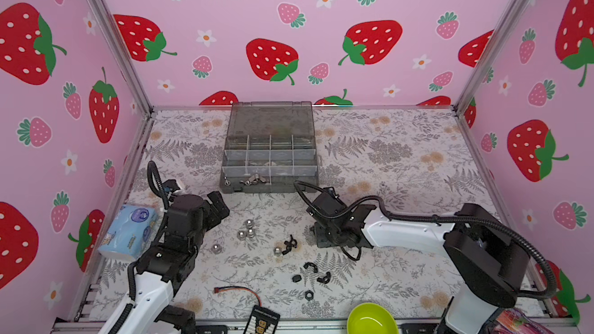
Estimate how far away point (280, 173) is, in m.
1.039
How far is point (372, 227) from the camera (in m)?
0.620
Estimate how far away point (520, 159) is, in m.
0.956
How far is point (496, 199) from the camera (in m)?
1.047
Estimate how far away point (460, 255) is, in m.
0.462
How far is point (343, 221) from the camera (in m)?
0.711
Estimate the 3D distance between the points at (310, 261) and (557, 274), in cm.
61.6
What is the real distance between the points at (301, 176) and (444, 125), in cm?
57.2
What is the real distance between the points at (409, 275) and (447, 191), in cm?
30.4
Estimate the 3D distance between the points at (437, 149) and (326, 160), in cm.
38.4
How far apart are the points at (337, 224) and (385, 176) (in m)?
0.405
